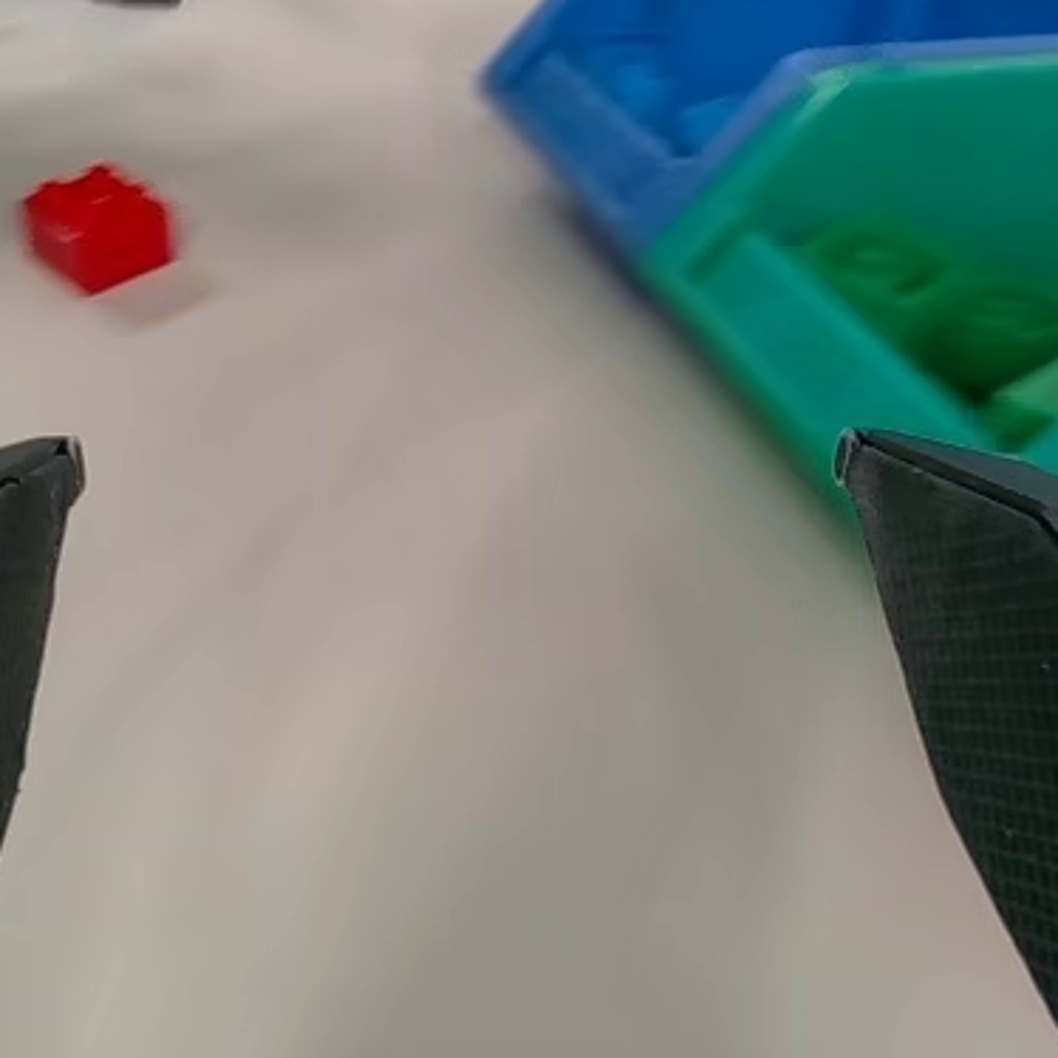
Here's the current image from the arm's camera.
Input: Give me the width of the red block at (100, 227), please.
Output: 1.5 inches.
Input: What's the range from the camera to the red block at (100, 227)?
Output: 12.1 inches.
